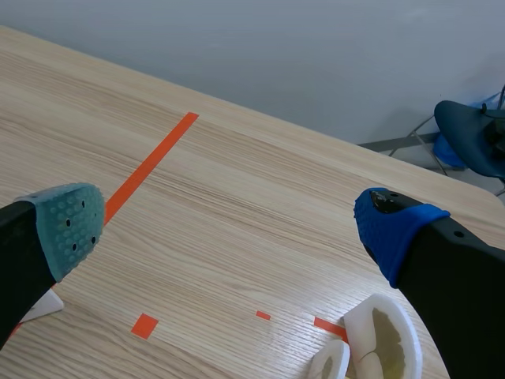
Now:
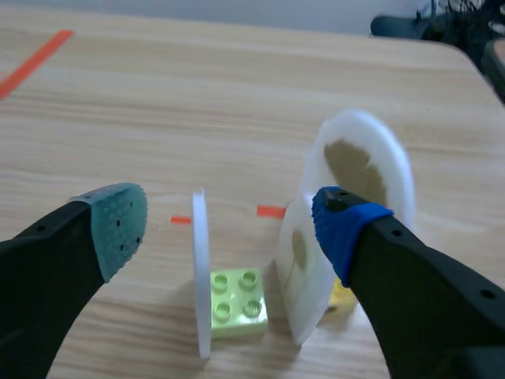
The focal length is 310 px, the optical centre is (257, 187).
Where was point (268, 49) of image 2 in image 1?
[343, 167]
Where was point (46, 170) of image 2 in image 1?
[176, 247]
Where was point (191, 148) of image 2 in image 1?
[274, 253]
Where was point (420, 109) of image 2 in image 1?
hidden
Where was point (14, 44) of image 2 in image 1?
[156, 120]
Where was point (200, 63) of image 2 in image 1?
[289, 171]
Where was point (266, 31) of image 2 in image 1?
[344, 146]
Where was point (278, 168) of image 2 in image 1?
[333, 287]
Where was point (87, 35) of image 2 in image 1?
[207, 120]
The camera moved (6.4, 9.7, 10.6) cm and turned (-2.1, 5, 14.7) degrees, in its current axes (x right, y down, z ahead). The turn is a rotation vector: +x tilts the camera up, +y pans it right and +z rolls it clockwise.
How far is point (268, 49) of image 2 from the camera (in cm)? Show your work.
Same point in image 1: (343, 167)
Lens distortion: small
With the camera's turn undone = (343, 167) rotated by (2.1, -5, -14.7) degrees = (306, 139)
Shift in y = 139 - 49 = 90 px
Pixels from centre = 139 - 187 = -48 px
Depth = (focal length * move down - pixels from centre * move ahead) / shift = (310 * 9.7 - (-48) * 10.6) / 90 = (3007 - (-508.8)) / 90 = 3515.8 / 90 = 39.1 cm
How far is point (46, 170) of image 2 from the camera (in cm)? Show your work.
Same point in image 1: (176, 247)
Lens distortion: small
With the camera's turn undone = (176, 247) rotated by (2.1, -5, -14.7) degrees = (164, 259)
Shift in x = 164 - 46 = 118 px
Pixels from centre = 164 - 257 = -93 px
Depth = (focal length * move right - pixels from centre * move ahead) / shift = (310 * 6.4 - (-93) * 10.6) / 118 = (1984 - (-985.8)) / 118 = 2969.8 / 118 = 25.2 cm
